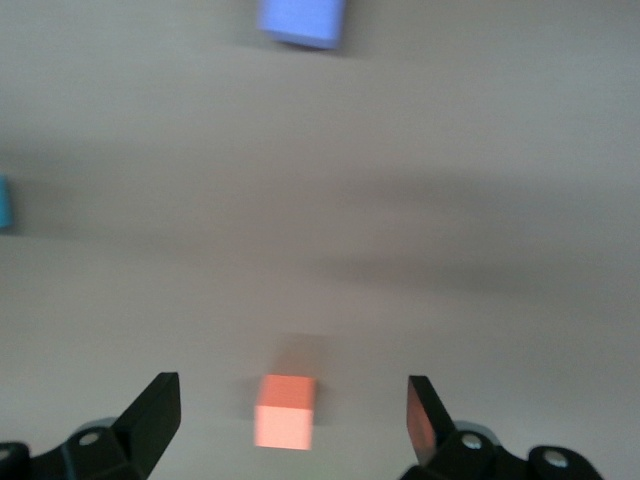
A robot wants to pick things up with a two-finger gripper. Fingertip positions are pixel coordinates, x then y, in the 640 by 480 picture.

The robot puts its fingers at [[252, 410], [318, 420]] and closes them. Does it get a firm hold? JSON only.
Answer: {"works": true}

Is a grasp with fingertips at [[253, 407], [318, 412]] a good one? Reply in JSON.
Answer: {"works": true}

